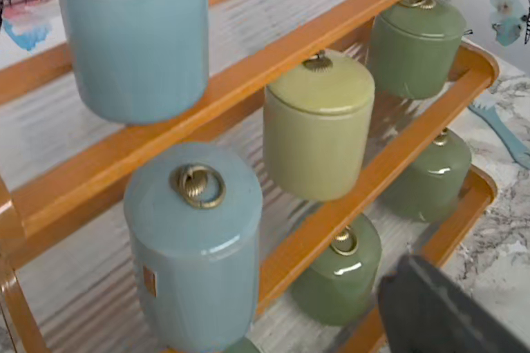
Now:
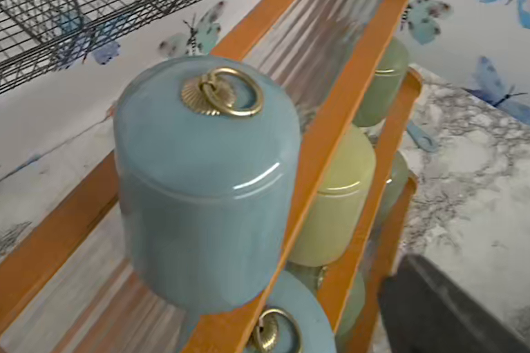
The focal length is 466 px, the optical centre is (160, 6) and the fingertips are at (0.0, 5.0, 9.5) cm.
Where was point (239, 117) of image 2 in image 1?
out of view
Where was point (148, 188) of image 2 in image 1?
out of view
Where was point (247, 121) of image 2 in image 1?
out of view
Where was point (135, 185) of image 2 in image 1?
out of view
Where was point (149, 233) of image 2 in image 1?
[77, 39]
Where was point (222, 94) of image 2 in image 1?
out of view
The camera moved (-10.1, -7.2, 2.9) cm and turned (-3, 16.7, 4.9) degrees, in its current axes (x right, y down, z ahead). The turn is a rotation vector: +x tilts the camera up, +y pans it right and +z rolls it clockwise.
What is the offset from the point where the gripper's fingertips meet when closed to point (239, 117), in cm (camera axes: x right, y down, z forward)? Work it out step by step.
In image 1: out of view, so can't triangulate
Depth ~ 17.8 cm
Right of the camera ~ 3.0 cm
Down from the camera ~ 3.9 cm
Offset = (right, down, depth) - fingertips = (3.0, 3.9, 17.8) - (0.0, 5.0, 9.5) = (3.0, -1.1, 8.3) cm
Would the fingertips close on that exact spot? no
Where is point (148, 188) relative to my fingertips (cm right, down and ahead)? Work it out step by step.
In image 1: out of view, so can't triangulate
Depth ~ 17.0 cm
Right of the camera ~ -0.4 cm
Down from the camera ~ 6.2 cm
Offset = (right, down, depth) - fingertips = (-0.4, 6.2, 17.0) - (0.0, 5.0, 9.5) = (-0.4, 1.2, 7.5) cm
Would the fingertips close on that exact spot? no
